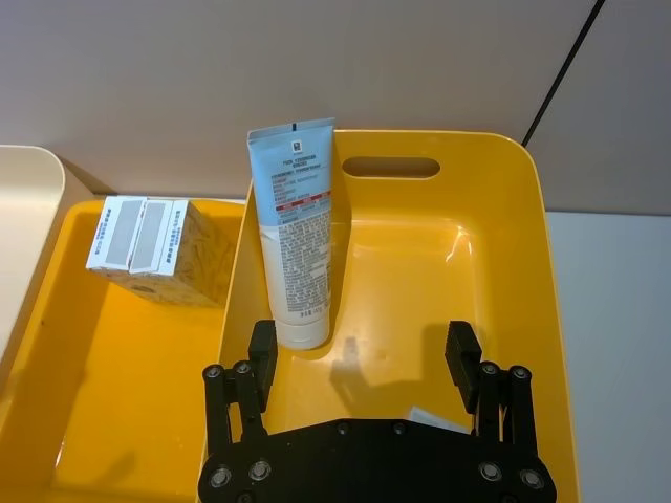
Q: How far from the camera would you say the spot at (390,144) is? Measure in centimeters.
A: around 32 cm
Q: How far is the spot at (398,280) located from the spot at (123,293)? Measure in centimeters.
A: around 27 cm
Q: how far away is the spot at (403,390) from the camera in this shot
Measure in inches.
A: around 14 in
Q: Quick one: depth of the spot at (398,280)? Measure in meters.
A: around 0.39 m
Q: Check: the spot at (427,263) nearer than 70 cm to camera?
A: yes
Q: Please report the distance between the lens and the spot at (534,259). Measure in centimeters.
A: around 28 cm
